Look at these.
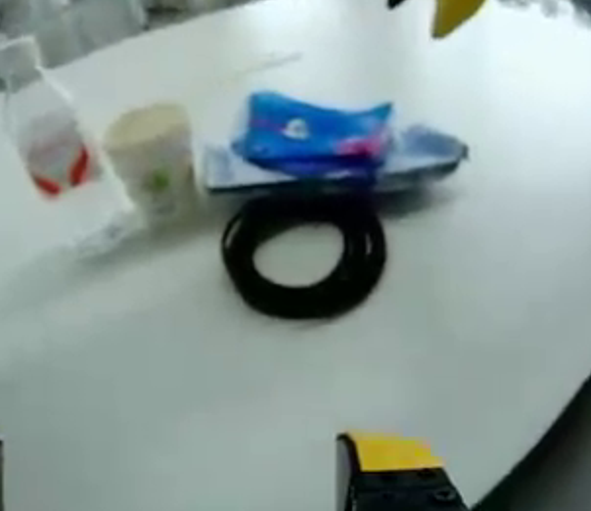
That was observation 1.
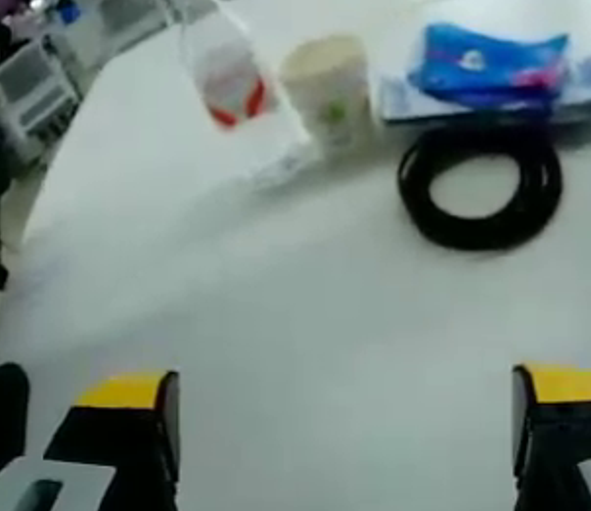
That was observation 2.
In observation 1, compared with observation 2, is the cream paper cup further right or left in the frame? Left.
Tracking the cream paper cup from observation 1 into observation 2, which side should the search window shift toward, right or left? Right.
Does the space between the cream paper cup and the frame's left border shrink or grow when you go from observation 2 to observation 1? Shrink.
